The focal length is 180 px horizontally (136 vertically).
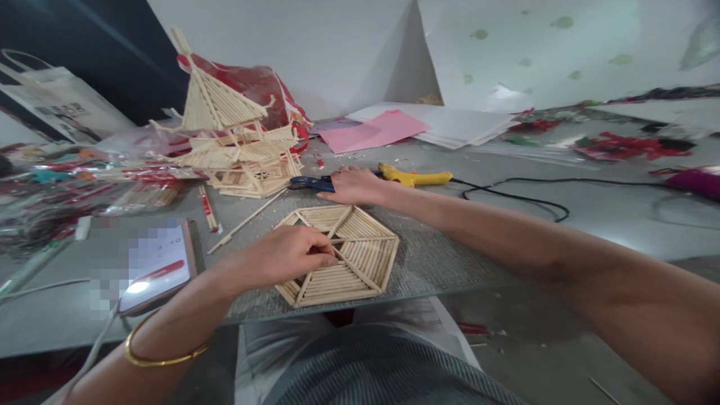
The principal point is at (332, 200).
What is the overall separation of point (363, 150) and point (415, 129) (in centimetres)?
18.7

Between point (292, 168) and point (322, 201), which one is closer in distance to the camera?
point (322, 201)

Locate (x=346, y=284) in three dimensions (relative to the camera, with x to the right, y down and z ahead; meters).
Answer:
(0.015, 0.123, 0.196)

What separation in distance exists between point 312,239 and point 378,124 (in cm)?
59.5

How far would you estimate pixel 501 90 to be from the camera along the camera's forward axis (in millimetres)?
622

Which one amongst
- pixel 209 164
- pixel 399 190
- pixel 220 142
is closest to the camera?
pixel 399 190

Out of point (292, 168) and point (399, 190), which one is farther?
point (292, 168)

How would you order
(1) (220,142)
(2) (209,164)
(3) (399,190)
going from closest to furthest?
(3) (399,190) < (2) (209,164) < (1) (220,142)

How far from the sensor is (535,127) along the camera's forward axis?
0.490 metres

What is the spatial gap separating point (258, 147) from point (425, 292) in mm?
358

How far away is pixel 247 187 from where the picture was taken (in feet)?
1.056

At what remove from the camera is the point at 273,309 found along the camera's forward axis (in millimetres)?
188

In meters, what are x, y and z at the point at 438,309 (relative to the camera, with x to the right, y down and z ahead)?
(0.220, 0.300, 0.369)

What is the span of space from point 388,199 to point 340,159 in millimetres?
271

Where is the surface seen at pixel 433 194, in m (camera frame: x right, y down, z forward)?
(0.124, -0.011, 0.218)

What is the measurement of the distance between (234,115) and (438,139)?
1.545ft

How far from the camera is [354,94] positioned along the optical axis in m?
0.792

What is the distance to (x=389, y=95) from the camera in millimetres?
780

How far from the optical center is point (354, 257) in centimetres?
22.1

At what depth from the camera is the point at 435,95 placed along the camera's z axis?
0.709 metres

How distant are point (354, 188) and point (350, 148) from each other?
0.297 metres

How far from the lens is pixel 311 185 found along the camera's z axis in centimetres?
34.3
